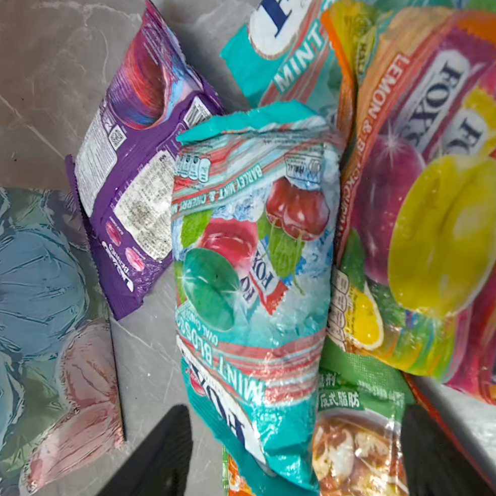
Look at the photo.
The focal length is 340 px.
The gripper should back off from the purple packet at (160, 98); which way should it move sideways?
right

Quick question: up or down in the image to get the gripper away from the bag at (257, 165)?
down

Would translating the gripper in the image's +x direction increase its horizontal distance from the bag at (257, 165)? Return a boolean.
true

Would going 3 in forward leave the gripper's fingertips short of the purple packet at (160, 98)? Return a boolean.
true

